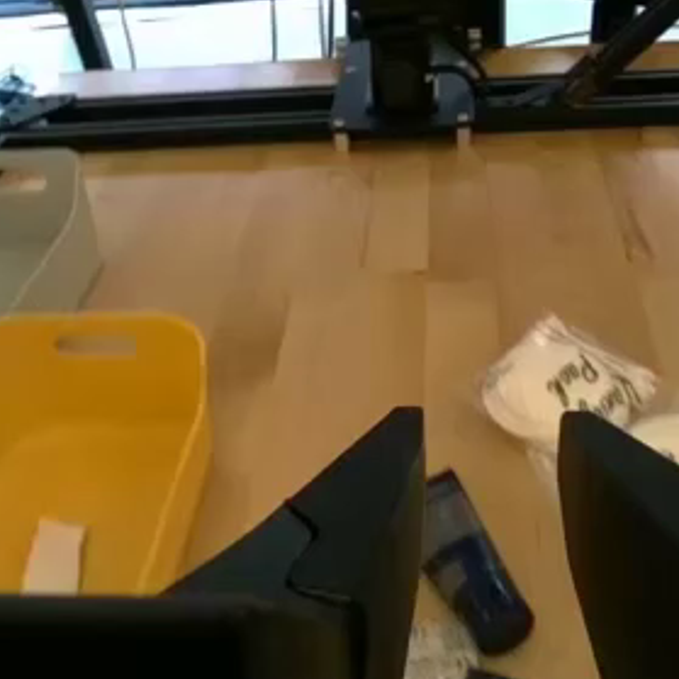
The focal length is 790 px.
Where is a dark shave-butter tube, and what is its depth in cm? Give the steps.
Position in the image: (466, 568)
Edges: (435, 583), (495, 550)
Apparent span = √((495 − 435)² + (583 − 550)²) = 68 px
Real span ≈ 3.1 cm
Depth = focal length × real span / apparent span = 790 × 3.1 / 68 = 36.0 cm
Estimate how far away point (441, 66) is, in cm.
70.3
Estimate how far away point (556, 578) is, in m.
0.374
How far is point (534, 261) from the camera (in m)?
0.559
